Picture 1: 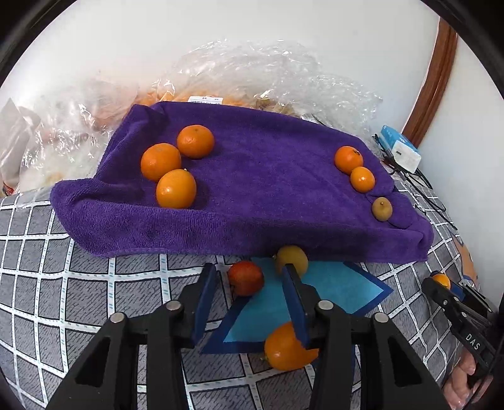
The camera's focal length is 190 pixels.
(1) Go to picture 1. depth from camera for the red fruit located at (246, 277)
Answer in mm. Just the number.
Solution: 114
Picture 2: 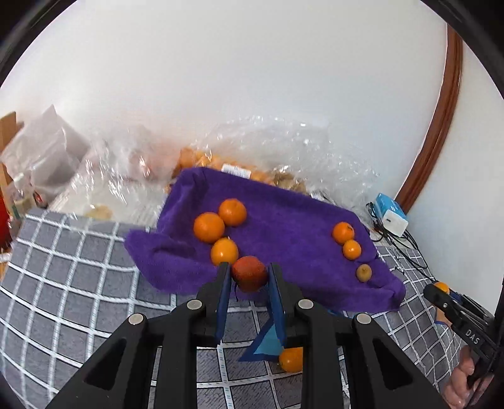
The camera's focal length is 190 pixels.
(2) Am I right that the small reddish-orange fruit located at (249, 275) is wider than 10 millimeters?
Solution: Yes.
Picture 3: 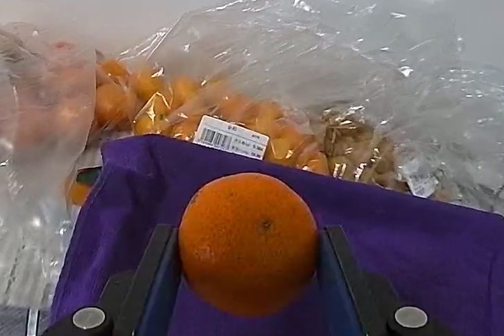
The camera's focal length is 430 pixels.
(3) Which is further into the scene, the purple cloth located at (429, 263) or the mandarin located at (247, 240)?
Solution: purple cloth
